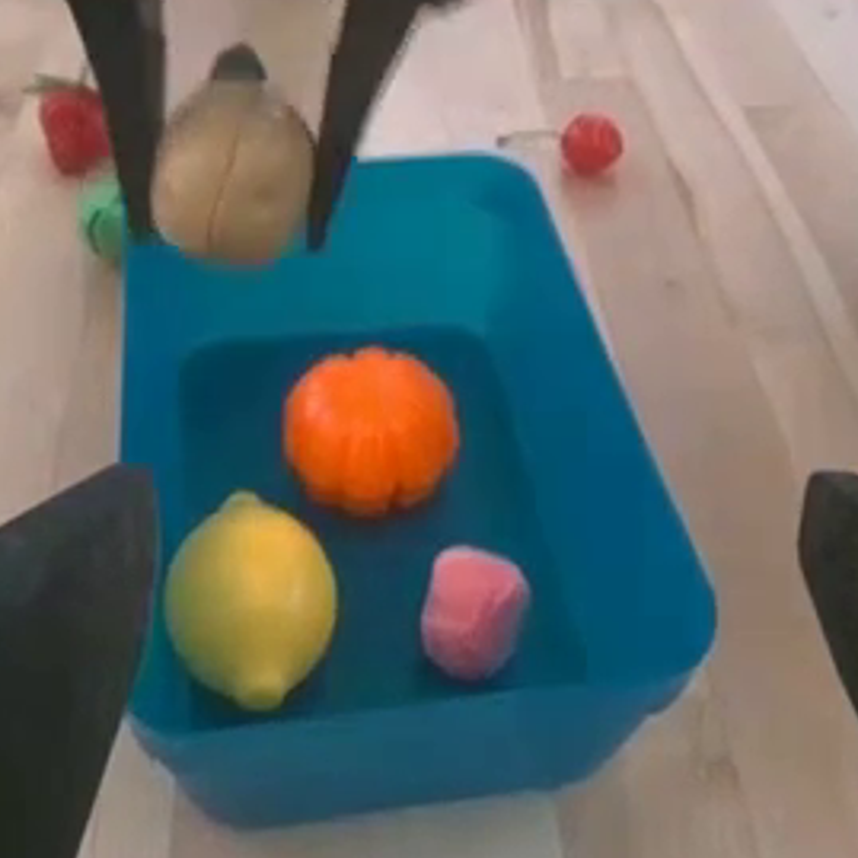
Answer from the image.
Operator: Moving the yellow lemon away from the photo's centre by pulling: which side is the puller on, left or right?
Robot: Left.
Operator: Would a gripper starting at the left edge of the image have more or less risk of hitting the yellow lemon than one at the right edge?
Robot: More.
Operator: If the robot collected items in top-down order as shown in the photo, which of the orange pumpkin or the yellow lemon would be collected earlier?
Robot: The orange pumpkin.
